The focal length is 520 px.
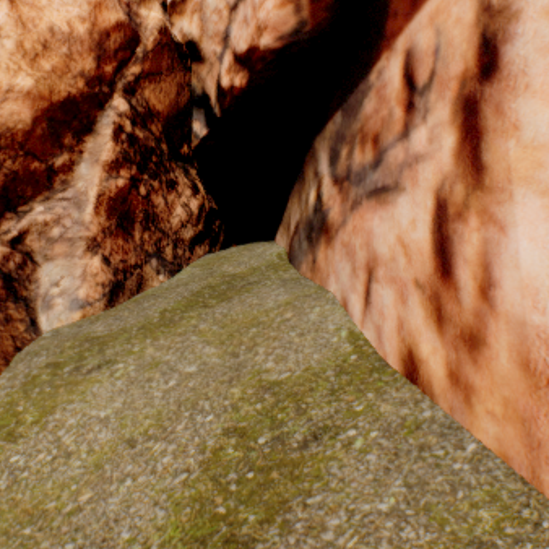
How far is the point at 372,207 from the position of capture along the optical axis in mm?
6268

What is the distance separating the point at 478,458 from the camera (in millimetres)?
4207

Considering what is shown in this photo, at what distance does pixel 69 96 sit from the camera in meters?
7.54

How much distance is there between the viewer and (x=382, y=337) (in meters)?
5.89

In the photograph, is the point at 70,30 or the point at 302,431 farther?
the point at 70,30

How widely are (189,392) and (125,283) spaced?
3.86m

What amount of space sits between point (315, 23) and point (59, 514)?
644 centimetres

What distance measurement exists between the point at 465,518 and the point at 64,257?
22.1 ft

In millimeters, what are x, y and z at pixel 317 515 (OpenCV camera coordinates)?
(263, 1651, 4064)

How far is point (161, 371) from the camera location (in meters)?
6.34

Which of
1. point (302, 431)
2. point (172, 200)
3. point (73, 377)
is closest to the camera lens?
point (302, 431)

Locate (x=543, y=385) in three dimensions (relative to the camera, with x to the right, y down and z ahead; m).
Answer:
(1.70, 0.67, 3.79)

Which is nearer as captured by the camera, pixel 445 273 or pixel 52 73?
pixel 445 273

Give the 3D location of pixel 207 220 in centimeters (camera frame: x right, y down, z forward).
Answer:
(-152, -124, 1135)

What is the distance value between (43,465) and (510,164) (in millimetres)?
5076

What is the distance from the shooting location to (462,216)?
181 inches

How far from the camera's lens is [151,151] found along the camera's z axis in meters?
9.18

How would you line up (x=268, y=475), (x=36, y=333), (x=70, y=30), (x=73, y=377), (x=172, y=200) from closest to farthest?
(x=268, y=475), (x=73, y=377), (x=70, y=30), (x=36, y=333), (x=172, y=200)

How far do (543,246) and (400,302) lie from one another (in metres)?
1.90

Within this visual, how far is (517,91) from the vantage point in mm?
3997

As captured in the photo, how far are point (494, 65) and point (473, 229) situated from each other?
1.32 m

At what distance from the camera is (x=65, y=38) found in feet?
23.2

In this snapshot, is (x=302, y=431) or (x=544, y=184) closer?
(x=544, y=184)
